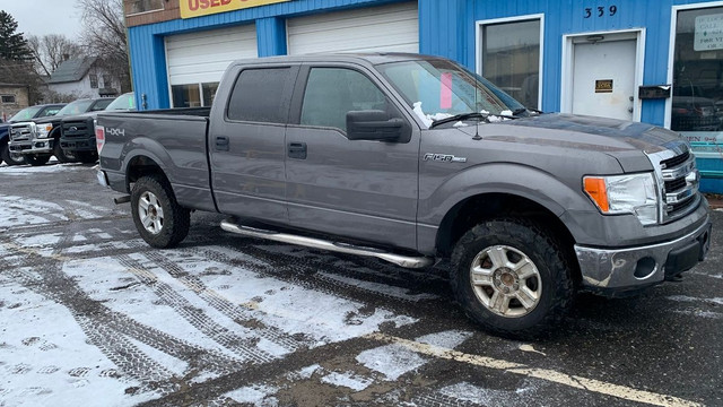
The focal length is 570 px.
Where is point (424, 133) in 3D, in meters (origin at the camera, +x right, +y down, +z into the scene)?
(0.44, -0.48, 4.00)

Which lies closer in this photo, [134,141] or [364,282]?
[364,282]

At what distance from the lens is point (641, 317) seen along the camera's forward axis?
4.12 meters

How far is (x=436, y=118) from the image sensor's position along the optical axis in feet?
13.6

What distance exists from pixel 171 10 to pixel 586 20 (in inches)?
416

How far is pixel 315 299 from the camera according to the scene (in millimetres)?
4629

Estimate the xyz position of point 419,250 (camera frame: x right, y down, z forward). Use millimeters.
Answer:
(421, 339, 4145)

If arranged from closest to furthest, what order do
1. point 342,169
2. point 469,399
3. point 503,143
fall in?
point 469,399 < point 503,143 < point 342,169

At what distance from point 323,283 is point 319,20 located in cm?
863

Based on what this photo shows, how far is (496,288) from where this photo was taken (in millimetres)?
3777

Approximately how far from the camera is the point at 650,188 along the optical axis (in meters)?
3.36

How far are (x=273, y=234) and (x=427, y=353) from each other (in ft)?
6.49

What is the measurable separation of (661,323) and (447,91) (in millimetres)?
2279

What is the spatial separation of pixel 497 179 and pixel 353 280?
191cm

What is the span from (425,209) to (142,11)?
14175mm

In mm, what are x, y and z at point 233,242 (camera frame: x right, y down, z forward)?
(-1470, 447, 6574)

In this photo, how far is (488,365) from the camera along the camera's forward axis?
11.4ft

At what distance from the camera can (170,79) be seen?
52.4ft

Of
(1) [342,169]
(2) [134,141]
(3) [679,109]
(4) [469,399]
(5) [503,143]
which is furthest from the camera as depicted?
(3) [679,109]

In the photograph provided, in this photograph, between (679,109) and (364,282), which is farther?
(679,109)

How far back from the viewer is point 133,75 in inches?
640

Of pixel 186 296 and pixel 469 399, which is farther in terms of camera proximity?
pixel 186 296

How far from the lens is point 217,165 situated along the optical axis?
5.34 metres
